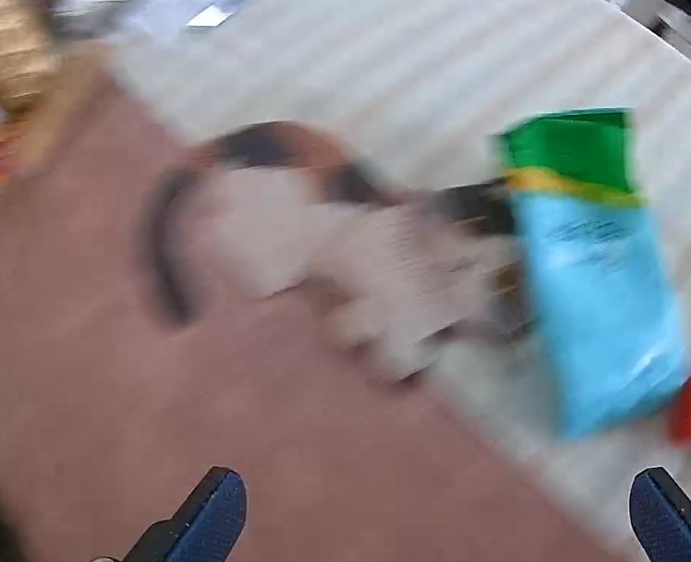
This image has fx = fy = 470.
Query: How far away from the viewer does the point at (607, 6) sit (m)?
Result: 0.358 metres.
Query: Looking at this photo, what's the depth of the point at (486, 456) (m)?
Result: 0.242 metres.
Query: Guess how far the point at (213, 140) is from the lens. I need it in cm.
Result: 33.2 centimetres.
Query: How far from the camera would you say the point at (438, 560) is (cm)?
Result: 22.5 centimetres.
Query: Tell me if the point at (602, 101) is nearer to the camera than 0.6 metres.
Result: Yes.
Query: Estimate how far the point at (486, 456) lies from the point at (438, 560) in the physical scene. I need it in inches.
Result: 2.6 inches.
